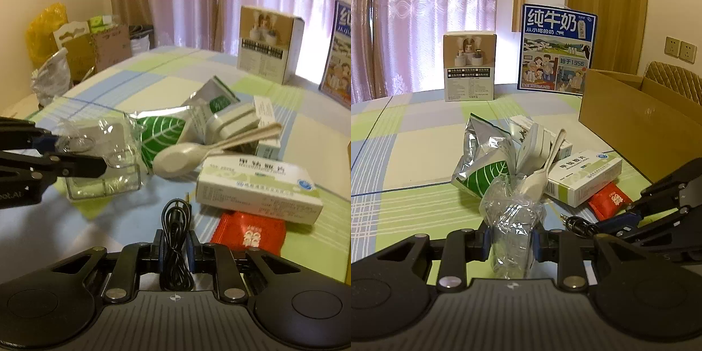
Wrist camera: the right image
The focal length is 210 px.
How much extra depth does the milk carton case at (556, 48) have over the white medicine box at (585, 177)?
29.2 cm

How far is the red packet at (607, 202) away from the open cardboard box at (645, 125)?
15.9 cm

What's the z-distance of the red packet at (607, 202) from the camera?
24.8 cm

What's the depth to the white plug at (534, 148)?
26.4 cm

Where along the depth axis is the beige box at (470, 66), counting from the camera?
46.0 cm

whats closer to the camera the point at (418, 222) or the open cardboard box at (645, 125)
The point at (418, 222)

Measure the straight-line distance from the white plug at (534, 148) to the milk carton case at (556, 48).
44.8 cm

